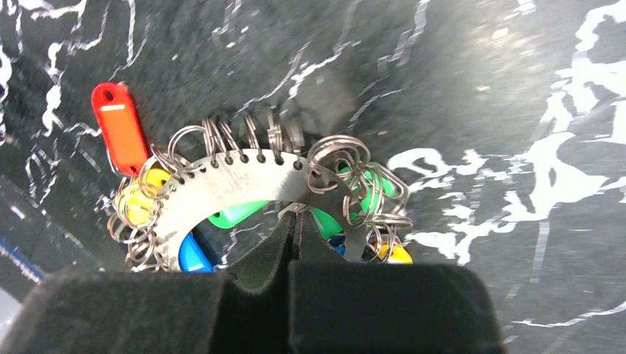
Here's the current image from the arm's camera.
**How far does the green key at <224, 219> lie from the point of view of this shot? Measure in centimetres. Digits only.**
16.0

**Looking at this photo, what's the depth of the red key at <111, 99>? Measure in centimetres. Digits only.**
16.1

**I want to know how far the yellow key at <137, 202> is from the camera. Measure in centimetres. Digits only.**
17.6

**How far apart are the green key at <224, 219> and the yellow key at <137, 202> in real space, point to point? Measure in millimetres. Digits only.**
55

